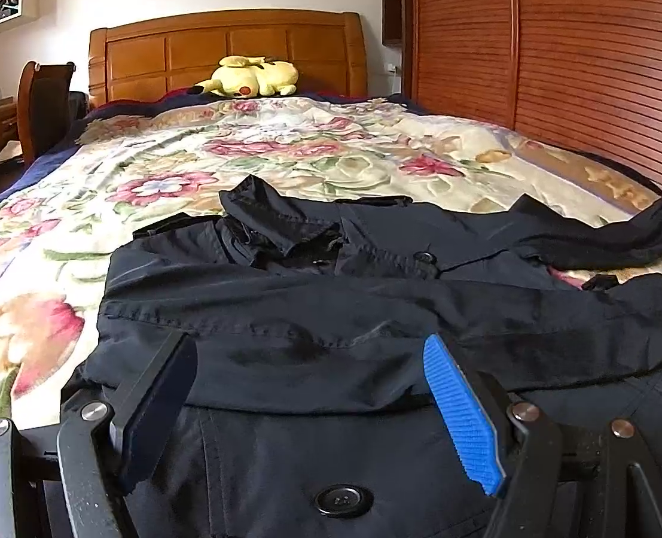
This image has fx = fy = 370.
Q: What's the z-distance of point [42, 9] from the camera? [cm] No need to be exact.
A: 106 cm
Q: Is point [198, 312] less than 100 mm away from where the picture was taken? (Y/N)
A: N
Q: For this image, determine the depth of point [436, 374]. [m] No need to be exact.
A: 0.10 m
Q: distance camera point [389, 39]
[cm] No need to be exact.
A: 168 cm
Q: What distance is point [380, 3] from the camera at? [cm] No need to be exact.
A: 161 cm
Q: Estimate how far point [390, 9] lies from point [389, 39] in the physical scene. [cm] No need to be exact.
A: 17 cm
